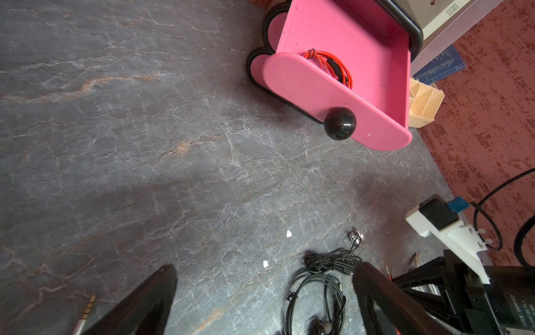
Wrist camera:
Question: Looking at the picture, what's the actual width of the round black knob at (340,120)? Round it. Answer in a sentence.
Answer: To fit around the round black knob at (340,120), the fingers should spread 1 inch.

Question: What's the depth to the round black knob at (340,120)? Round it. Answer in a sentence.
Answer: In this image, the depth of the round black knob at (340,120) is roughly 7 inches.

